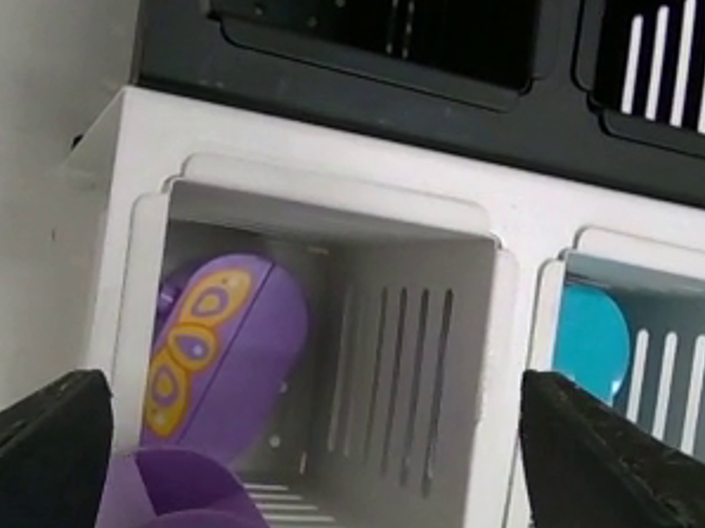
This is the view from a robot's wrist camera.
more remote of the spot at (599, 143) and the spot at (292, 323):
the spot at (292, 323)
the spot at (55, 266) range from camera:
29.5 centimeters
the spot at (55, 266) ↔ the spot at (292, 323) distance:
8.4 centimeters
